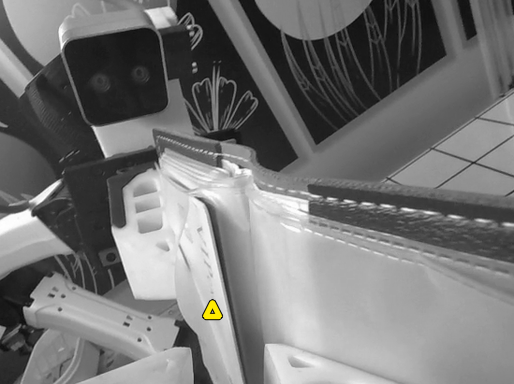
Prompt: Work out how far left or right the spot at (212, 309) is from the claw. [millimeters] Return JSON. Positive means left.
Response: {"left_mm": 4}

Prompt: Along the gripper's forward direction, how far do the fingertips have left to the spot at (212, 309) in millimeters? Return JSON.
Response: {"value_mm": 15}

